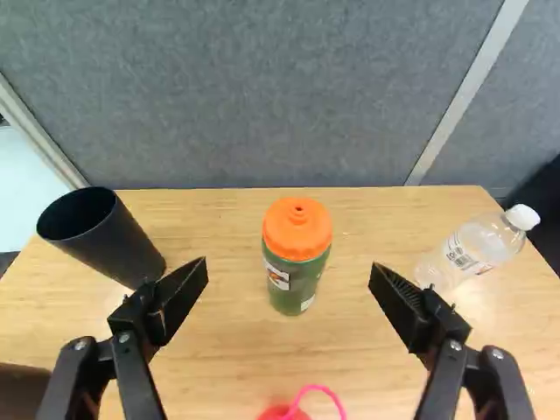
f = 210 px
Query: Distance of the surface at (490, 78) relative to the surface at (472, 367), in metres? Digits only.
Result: 0.526
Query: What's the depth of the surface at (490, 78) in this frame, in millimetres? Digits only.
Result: 376
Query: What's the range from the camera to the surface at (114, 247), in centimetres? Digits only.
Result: 26.2
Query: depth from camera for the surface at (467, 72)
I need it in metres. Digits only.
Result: 0.367
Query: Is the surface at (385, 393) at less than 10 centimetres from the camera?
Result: no
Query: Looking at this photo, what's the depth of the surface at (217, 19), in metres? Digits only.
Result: 0.303
